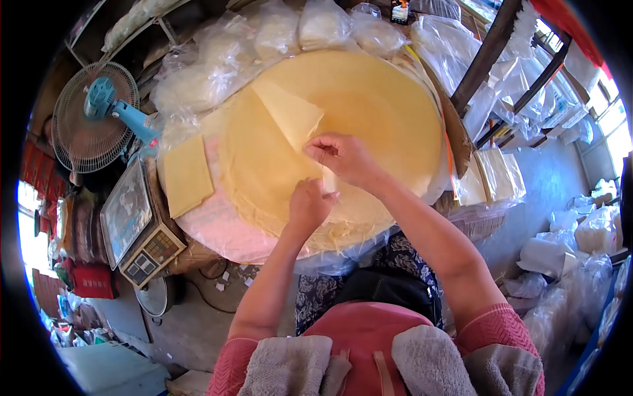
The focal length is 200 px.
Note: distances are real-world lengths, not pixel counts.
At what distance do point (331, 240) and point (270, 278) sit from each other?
0.541 feet

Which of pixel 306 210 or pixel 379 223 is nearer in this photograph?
pixel 306 210

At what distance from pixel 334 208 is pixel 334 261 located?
0.124 m

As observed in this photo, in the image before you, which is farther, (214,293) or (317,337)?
(214,293)

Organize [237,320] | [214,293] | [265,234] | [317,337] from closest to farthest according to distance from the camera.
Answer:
[317,337]
[237,320]
[265,234]
[214,293]

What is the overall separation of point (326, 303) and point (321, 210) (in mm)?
247

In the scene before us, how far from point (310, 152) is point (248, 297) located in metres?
0.254

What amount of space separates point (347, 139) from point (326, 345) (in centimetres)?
27.5

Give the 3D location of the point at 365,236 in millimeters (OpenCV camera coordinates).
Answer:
(79, 75, 430)

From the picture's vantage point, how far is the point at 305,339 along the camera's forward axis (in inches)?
8.49

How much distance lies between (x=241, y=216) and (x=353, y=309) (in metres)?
0.304

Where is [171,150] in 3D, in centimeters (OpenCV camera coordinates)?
(-46.5, -15.1, 46.0)

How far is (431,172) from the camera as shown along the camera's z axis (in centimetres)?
44.1

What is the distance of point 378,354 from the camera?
20.9 cm

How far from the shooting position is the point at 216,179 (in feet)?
1.456

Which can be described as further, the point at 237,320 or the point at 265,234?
the point at 265,234

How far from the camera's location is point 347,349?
0.769 feet

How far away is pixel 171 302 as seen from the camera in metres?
0.706

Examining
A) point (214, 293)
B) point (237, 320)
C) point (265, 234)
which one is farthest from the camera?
point (214, 293)

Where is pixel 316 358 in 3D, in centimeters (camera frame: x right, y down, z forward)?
(-1.3, 17.3, 17.6)

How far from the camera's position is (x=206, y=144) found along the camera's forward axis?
1.544 ft

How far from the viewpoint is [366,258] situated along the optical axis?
1.740 feet

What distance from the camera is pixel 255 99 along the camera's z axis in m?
0.488
